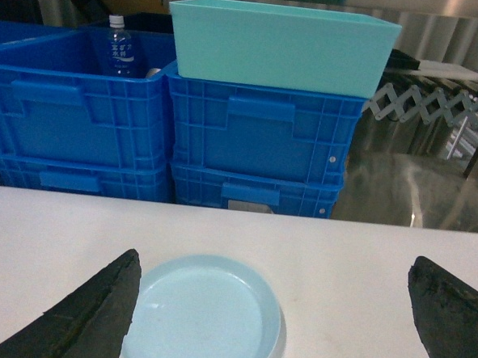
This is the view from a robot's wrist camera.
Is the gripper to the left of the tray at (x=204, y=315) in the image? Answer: No
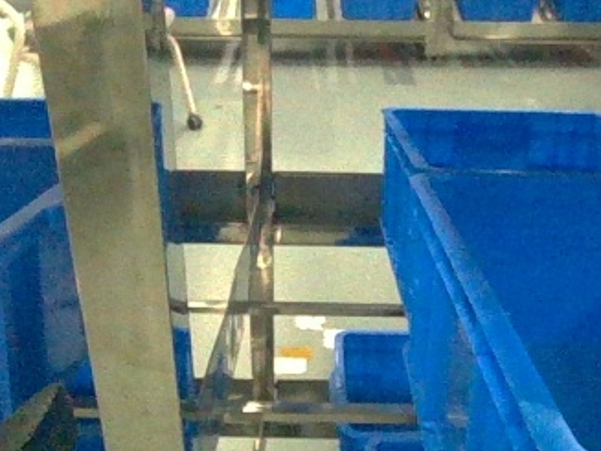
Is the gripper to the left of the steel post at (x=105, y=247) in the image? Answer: No
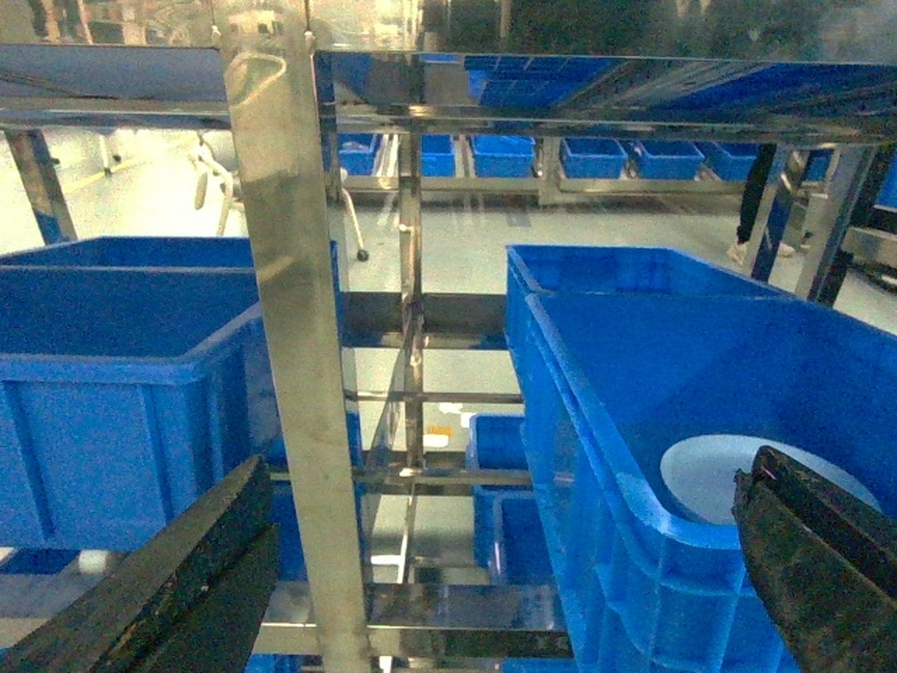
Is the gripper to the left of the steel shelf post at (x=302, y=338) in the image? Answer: No
